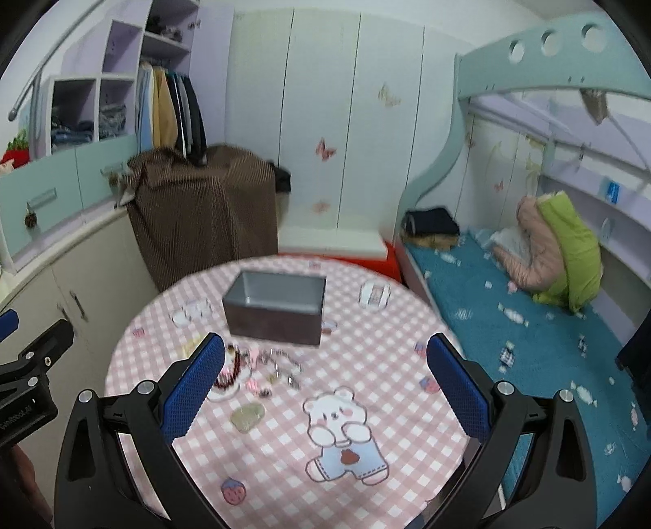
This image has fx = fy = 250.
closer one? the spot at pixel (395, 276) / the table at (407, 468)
the table at (407, 468)
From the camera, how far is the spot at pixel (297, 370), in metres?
0.317 metres
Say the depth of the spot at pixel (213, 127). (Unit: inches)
47.9 inches
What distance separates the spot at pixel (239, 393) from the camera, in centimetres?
27.4 centimetres
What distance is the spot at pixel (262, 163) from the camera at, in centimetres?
108.9 centimetres
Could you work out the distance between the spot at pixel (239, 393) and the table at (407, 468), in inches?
8.6 inches
